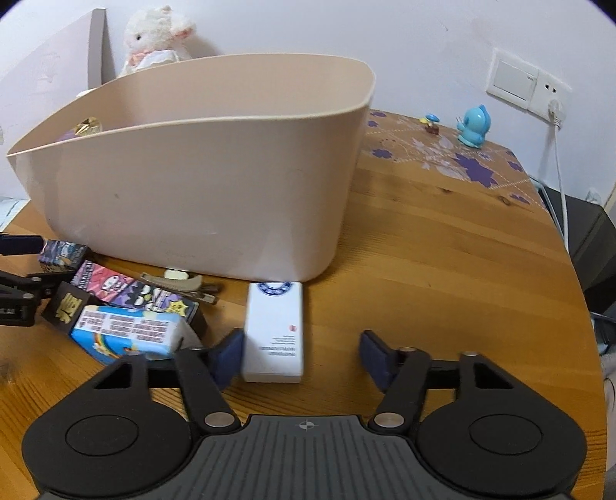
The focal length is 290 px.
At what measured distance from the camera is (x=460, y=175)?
30.8cm

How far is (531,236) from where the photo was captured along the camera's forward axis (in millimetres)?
245

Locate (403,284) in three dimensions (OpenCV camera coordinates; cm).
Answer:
(6.9, 1.0, 20.0)

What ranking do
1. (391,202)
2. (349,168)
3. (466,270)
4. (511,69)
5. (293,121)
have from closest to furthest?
(293,121) → (349,168) → (466,270) → (391,202) → (511,69)

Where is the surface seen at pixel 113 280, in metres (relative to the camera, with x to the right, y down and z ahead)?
(-0.132, 0.007, 0.164)

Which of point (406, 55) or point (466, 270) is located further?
point (406, 55)

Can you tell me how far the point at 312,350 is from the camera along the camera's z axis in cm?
16.6

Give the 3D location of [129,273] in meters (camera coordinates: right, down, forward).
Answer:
(-0.141, 0.003, 0.198)

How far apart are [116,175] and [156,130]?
0.140ft

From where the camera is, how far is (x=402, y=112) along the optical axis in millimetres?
437

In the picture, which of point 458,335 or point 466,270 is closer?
point 458,335

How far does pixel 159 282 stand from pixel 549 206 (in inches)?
22.45

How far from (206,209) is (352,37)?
0.43 metres

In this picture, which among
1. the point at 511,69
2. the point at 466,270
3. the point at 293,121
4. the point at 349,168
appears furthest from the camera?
the point at 511,69

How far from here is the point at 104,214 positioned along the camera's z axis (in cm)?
14.6

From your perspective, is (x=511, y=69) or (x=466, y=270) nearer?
(x=466, y=270)

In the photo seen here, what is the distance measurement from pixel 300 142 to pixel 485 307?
179 mm

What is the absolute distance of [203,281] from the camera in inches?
7.73

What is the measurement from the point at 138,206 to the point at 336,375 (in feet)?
0.48

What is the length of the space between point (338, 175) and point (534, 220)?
0.967 ft

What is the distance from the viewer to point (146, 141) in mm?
100

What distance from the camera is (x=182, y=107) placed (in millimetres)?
276

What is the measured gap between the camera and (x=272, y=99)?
0.858ft
